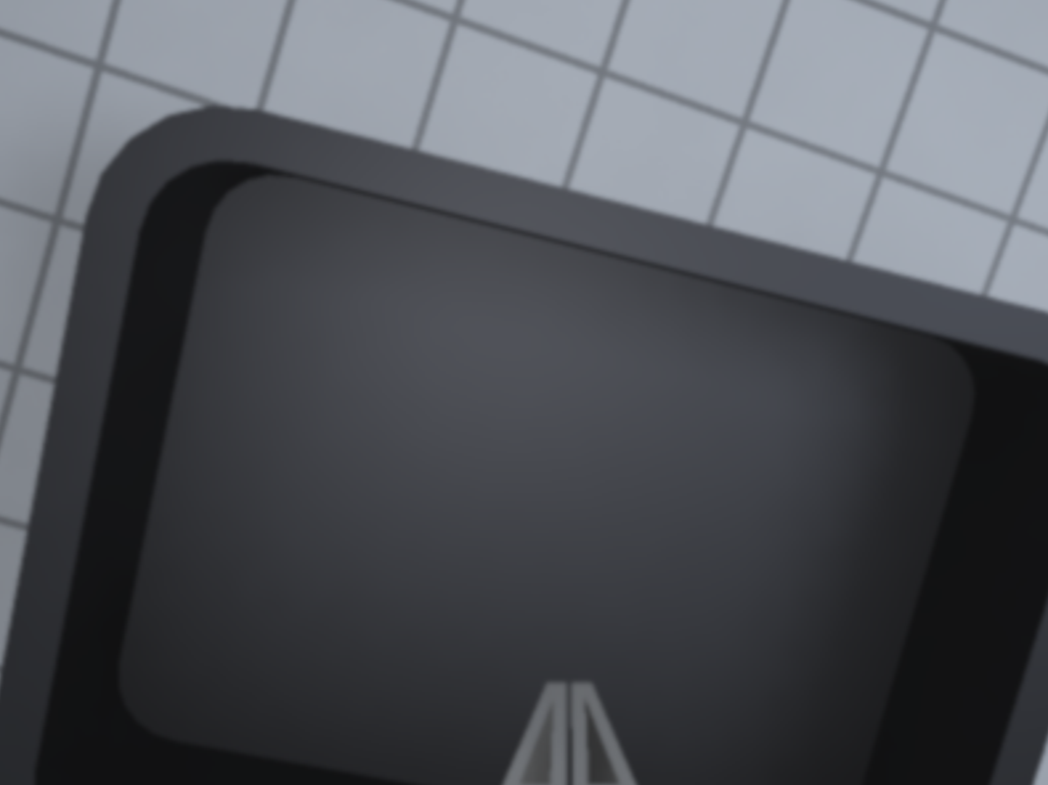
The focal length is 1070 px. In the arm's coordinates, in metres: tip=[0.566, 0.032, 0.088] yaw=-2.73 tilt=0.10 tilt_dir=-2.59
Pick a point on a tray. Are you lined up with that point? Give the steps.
Tray: pixel (521, 513)
Where the gripper would land: (532, 573)
Error right in the image ~ -0.002 m
Error up in the image ~ 0.013 m
Image right, in the arm's axes = (cos(yaw), sin(yaw)) = (cos(-2.73), sin(-2.73)) = (-0.916, -0.400)
Image up, in the arm's axes = (-sin(yaw), cos(yaw)) = (0.400, -0.916)
Move = error right * image right + error up * image up = -0.002 * (-0.916, -0.400) + 0.013 * (0.400, -0.916) = (0.007, -0.011) m
Target = tip + move = (0.566, 0.032) + (0.007, -0.011) = (0.573, 0.021) m
Distance to move = sqrt(0.007**2 + (-0.011)**2) = 0.013 m
Lined up (within 0.02 m)? 0.013 < 0.02, so yes
